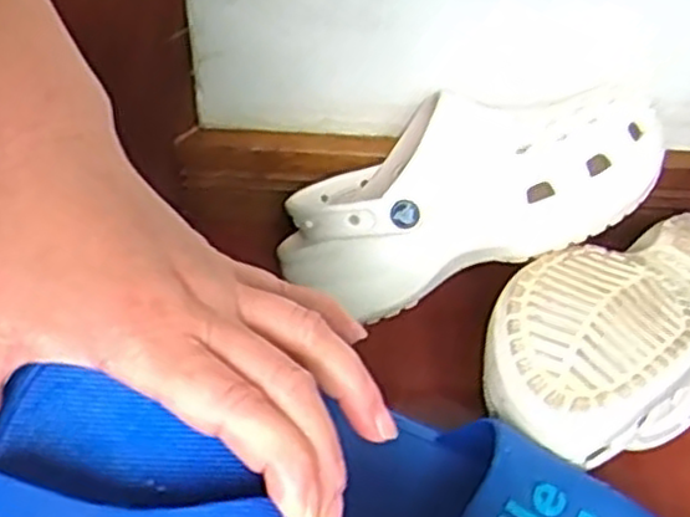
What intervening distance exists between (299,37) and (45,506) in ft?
1.163

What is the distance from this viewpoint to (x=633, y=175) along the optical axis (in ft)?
1.608

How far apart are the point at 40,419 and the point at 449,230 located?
0.274 meters

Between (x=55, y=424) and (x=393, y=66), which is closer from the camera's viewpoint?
(x=55, y=424)

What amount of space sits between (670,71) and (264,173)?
0.263m

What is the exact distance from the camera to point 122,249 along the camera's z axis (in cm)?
25.8

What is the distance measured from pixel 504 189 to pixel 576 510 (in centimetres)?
17.8

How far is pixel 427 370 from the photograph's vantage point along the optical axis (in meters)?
0.559

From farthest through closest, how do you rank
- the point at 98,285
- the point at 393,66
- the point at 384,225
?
1. the point at 393,66
2. the point at 384,225
3. the point at 98,285

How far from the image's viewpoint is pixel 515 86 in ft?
1.781

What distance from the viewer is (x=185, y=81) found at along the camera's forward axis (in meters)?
0.553

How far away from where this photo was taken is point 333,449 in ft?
0.831

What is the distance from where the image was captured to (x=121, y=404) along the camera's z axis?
0.273m

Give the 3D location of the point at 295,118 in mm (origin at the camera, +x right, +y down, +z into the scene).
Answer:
(-32, -91, 575)

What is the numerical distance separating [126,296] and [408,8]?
309 mm

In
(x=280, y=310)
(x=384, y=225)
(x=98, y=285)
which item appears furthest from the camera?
(x=384, y=225)

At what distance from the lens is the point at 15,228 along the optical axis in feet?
0.843

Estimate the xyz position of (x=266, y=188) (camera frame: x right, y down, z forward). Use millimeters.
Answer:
(-54, -48, 606)

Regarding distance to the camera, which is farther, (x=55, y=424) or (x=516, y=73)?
(x=516, y=73)

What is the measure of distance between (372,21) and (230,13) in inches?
3.23

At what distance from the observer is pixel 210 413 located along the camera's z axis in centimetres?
24.1

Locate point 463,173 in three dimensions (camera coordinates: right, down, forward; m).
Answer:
(0.066, -0.047, 0.487)

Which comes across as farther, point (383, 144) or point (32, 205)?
point (383, 144)
